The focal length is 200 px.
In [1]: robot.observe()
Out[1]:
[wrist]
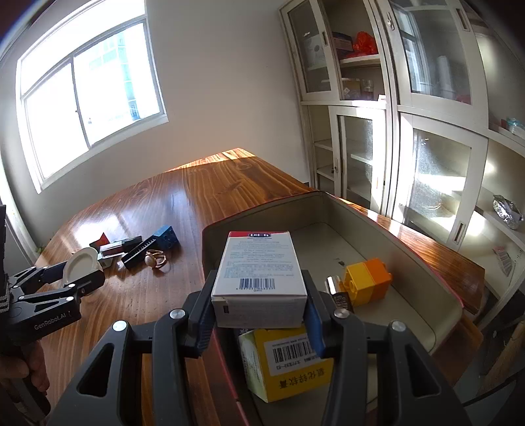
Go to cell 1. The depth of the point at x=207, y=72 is 41.1 inches.
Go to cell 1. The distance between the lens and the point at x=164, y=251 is 12.5 inches.
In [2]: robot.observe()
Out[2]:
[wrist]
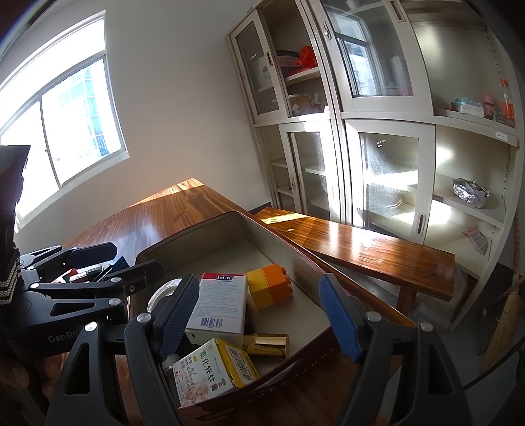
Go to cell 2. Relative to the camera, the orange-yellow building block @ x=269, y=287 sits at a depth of 7.6 inches.
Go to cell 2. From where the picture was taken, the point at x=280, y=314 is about 7.7 inches away.
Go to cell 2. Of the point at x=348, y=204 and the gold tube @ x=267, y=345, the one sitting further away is the point at x=348, y=204.
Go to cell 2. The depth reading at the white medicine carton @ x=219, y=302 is 6.4 inches.
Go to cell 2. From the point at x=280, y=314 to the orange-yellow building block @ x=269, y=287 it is 1.4 inches.
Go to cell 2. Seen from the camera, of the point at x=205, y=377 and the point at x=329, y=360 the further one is the point at x=329, y=360.
